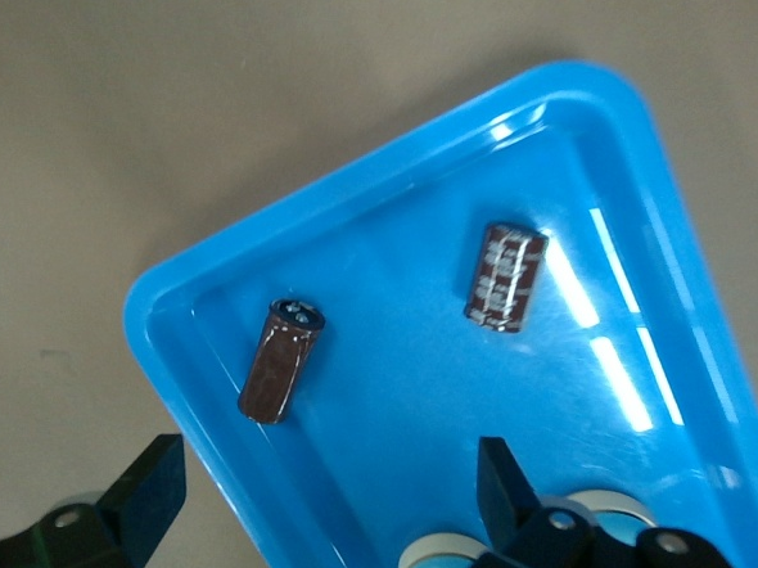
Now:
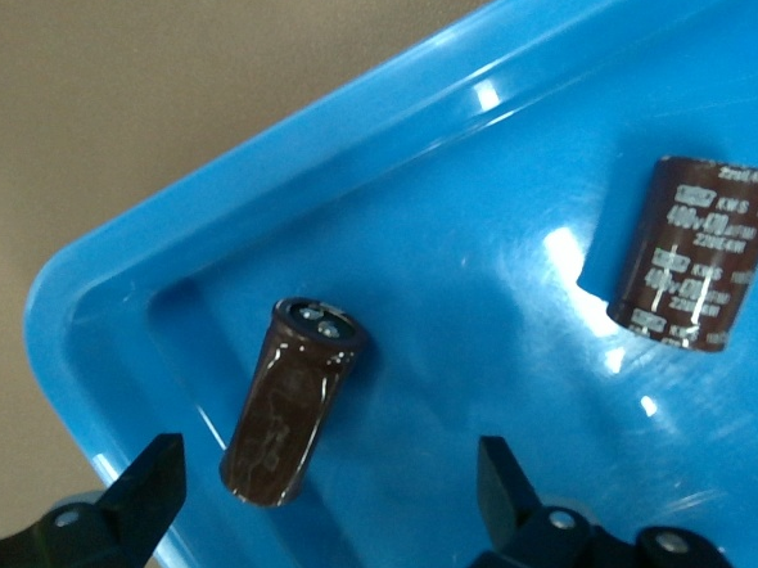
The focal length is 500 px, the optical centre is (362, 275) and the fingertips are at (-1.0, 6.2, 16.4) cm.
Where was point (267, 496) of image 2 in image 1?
[266, 418]
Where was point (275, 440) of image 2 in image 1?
[270, 383]
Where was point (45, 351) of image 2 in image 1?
[135, 329]
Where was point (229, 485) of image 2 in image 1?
[242, 410]
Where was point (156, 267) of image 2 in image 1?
[200, 281]
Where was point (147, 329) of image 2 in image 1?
[192, 315]
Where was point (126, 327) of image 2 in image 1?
[181, 314]
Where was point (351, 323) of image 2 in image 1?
[316, 313]
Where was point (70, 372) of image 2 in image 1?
[149, 342]
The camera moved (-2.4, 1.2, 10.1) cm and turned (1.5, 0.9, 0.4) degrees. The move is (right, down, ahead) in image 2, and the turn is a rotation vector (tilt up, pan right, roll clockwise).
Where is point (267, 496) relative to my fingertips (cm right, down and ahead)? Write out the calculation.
In image 1: (266, 418)
Lens distortion: small
Without the rotation = (266, 418) rotated by (-1.5, -0.9, -0.4) degrees = (258, 433)
Disparity in y = 433 - 496 = -63 px
Pixels from centre = 433 - 275 = 158 px
Depth = (focal length * move down - pixels from centre * move ahead) / disparity = (500 * 1.2 - 158 * 10.1) / (-63) = (600 - 1595.8) / (-63) = -995.8 / (-63) = 15.8 cm
Right of the camera = (x - centre x) * depth / focal length = (267 - 362) * 15.8 / 500 = -3.0 cm
Down from the camera = (y - centre y) * depth / focal length = (496 - 275) * 15.8 / 500 = 7.0 cm
Offset = (right, down, depth) - fingertips = (-3.0, 7.0, 15.8) - (-1.0, 6.2, 16.4) = (-2.0, 0.8, -0.6) cm
Is that point where the fingertips would close? maybe
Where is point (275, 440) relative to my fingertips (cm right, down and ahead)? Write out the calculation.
In image 1: (270, 383)
Lens distortion: small
Without the rotation = (270, 383) rotated by (-1.5, -0.9, -0.4) degrees = (262, 398)
Disparity in y = 398 - 440 = -42 px
Pixels from centre = 398 - 275 = 123 px
Depth = (focal length * move down - pixels from centre * move ahead) / disparity = (500 * 1.2 - 123 * 10.1) / (-42) = (600 - 1242.3) / (-42) = -642.3 / (-42) = 15.3 cm
Right of the camera = (x - centre x) * depth / focal length = (275 - 362) * 15.3 / 500 = -2.7 cm
Down from the camera = (y - centre y) * depth / focal length = (440 - 275) * 15.3 / 500 = 5.0 cm
Offset = (right, down, depth) - fingertips = (-2.7, 5.0, 15.3) - (-1.0, 6.2, 16.4) = (-1.7, -1.2, -1.1) cm
Is that point where the fingertips would close? maybe
